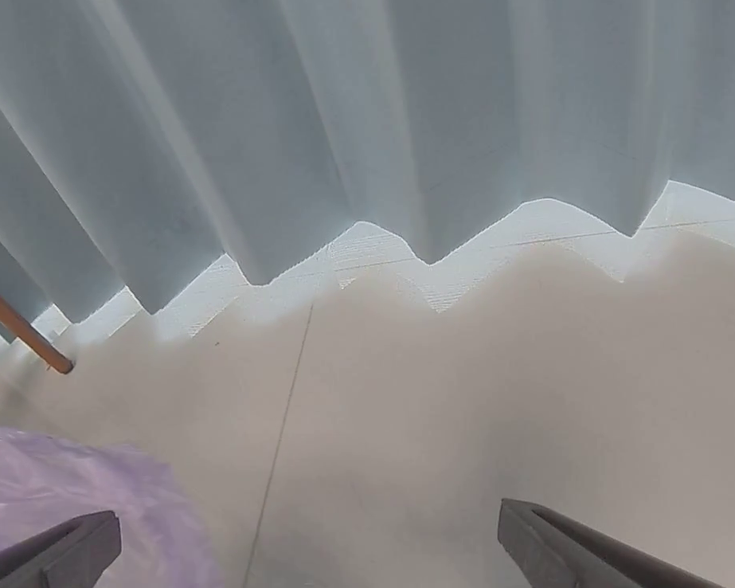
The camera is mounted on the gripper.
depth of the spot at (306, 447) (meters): 0.36
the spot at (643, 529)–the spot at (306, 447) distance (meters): 0.28
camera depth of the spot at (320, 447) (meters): 0.36
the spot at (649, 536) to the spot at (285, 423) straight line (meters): 0.32
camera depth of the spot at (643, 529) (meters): 0.24
